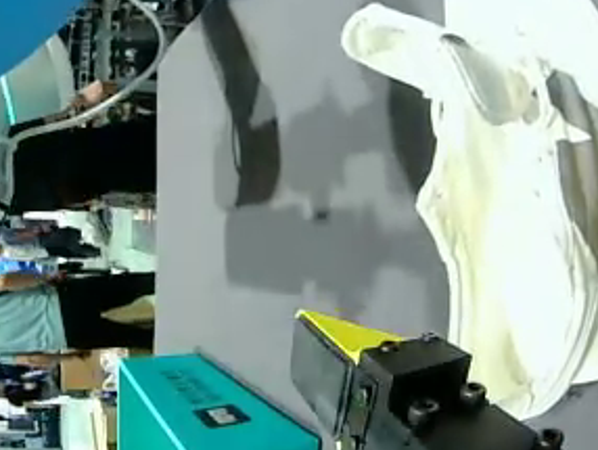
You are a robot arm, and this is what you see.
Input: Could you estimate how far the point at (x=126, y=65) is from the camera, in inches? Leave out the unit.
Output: 94.7
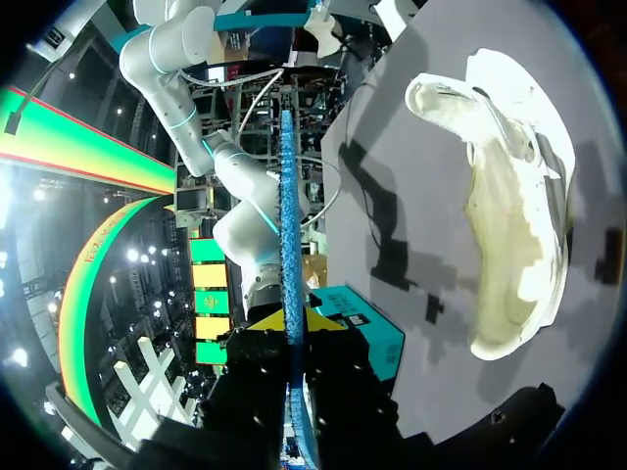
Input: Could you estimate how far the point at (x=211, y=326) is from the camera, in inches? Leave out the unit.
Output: 242.8
